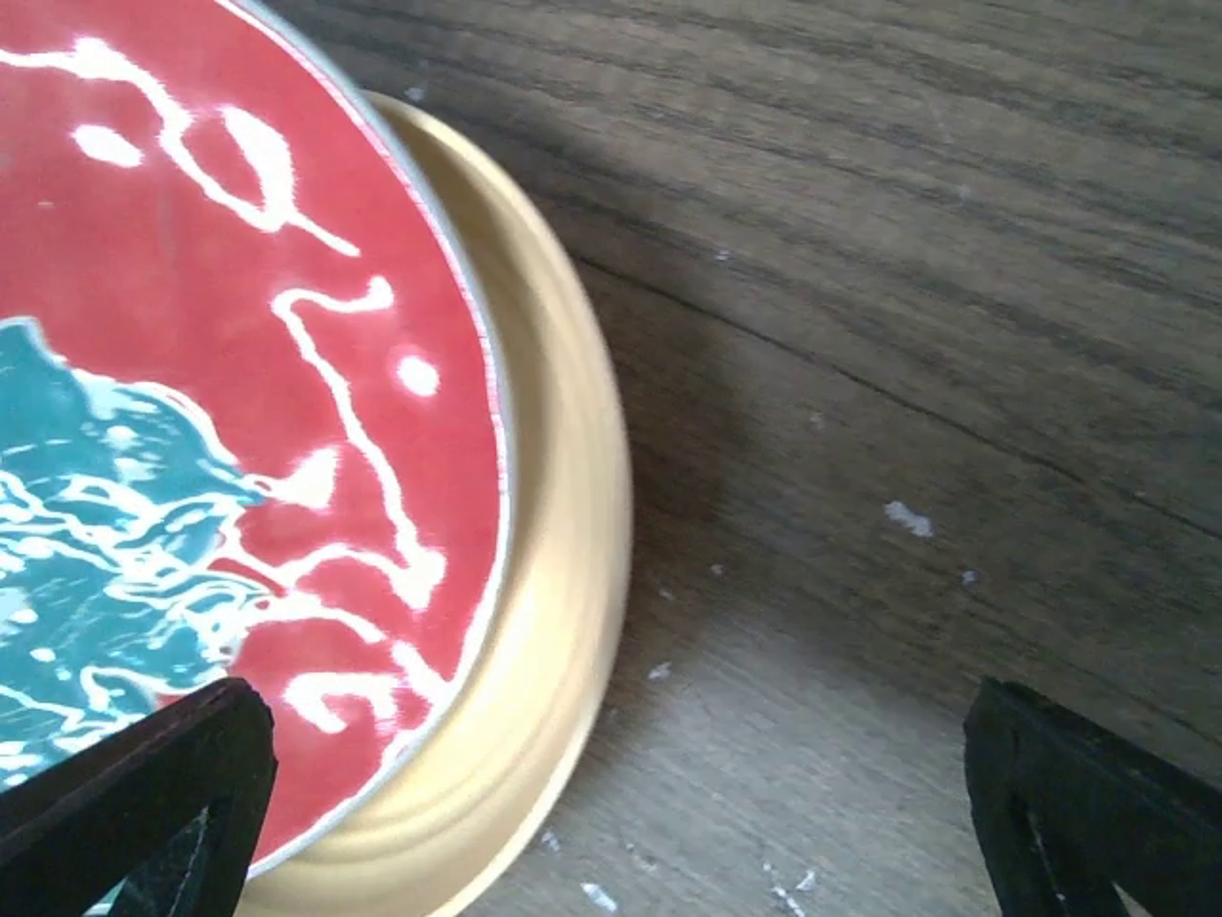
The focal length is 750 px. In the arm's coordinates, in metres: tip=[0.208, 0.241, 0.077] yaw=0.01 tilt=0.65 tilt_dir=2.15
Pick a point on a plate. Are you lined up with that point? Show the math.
Plate: pixel (256, 459)
Going straight down, the gripper lands at: (736, 654)
Gap right in the picture ≈ -0.106 m
Gap up in the picture ≈ 0.041 m
Picture right, in the arm's axes = (cos(yaw), sin(yaw)) = (cos(0.01), sin(0.01)) = (1.000, 0.010)
Picture up, in the arm's axes = (-sin(yaw), cos(yaw)) = (-0.010, 1.000)
Move = gap right × picture right + gap up × picture up = -0.106 × (1.000, 0.010) + 0.041 × (-0.010, 1.000) = (-0.106, 0.040) m
New position = tip + move = (0.208, 0.241) + (-0.106, 0.040) = (0.102, 0.281) m
Distance to move = √((-0.106)² + 0.040²) = 0.113 m
Lined up (within 0.02 m)? 0.113 ≥ 0.02, so no
